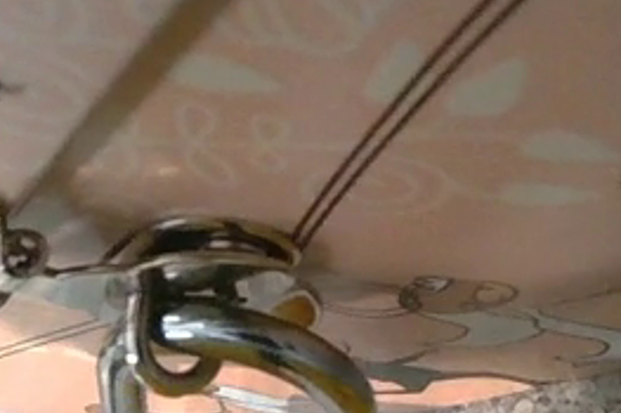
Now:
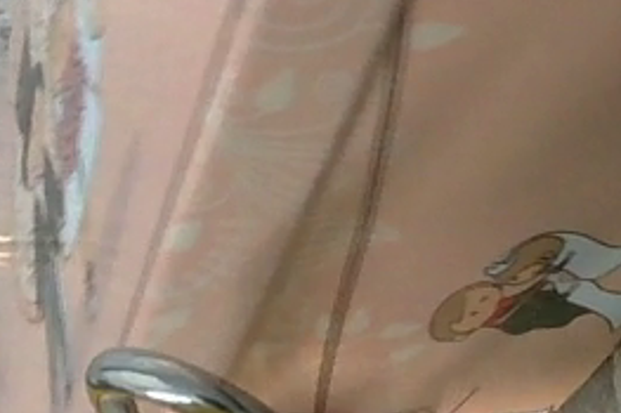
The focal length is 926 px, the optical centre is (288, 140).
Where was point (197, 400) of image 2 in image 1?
moved
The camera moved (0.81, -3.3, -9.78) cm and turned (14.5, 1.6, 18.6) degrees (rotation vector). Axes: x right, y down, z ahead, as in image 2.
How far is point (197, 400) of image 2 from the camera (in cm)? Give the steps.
Match in image 1: it moved, so can't triangulate
Depth by eye ≈ 8.6 cm
